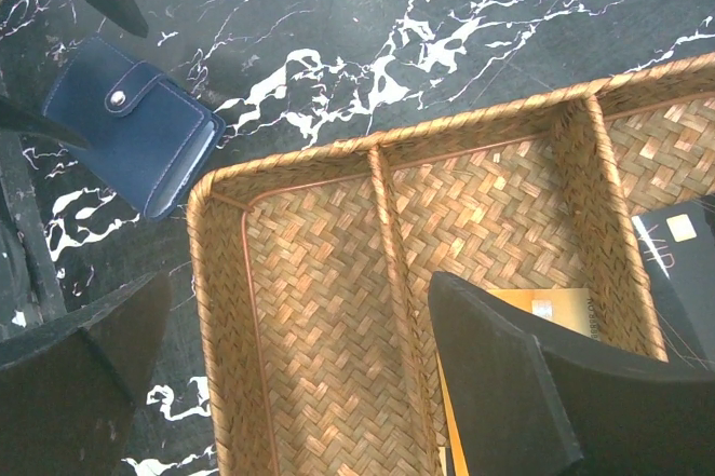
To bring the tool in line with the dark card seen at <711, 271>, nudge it right.
